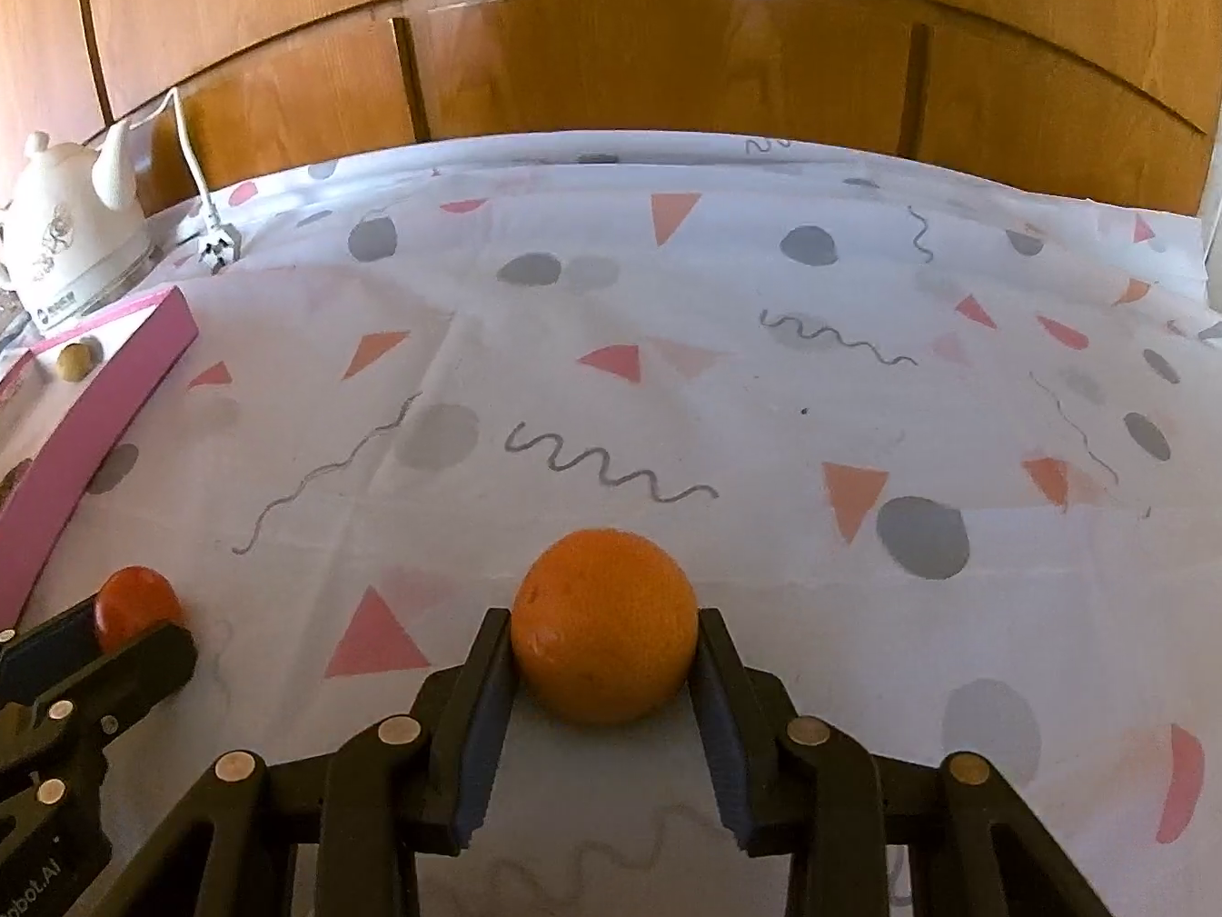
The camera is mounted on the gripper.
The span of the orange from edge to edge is 36 millimetres.
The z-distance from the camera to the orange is 97 millimetres.
